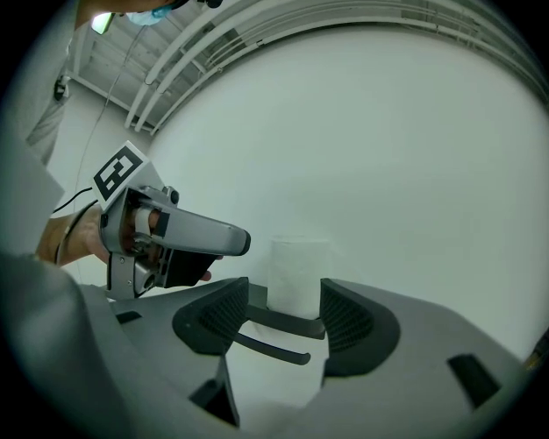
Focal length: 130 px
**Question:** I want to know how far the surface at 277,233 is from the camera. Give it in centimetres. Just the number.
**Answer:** 27.2

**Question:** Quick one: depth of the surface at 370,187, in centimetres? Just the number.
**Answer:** 21.0

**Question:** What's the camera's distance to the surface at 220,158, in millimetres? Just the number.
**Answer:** 414

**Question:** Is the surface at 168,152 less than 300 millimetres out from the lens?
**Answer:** No.

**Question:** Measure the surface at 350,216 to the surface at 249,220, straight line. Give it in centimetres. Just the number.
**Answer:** 21.6

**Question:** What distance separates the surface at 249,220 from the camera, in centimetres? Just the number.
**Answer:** 31.0

